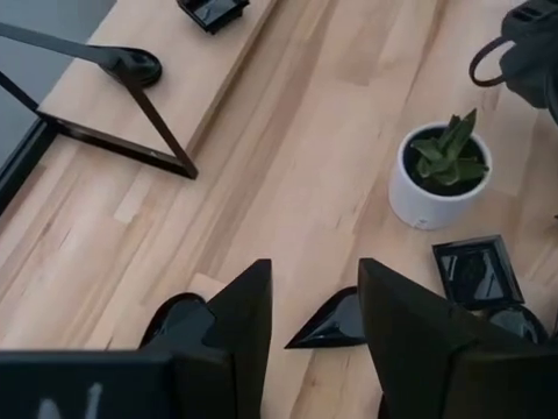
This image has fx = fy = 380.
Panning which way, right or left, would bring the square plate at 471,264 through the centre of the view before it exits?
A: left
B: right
B
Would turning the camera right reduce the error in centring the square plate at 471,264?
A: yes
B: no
A
